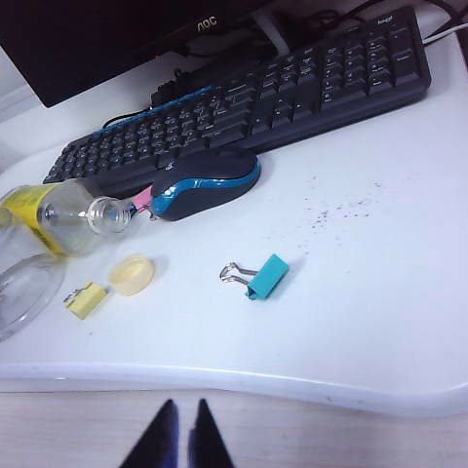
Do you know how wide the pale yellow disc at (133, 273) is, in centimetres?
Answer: 3.3
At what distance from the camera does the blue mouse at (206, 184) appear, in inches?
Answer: 13.5
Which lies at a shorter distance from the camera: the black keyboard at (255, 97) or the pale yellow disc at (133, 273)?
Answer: pale yellow disc
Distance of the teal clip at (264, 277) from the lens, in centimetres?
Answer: 24.6
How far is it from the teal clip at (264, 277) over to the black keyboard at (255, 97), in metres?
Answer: 0.237
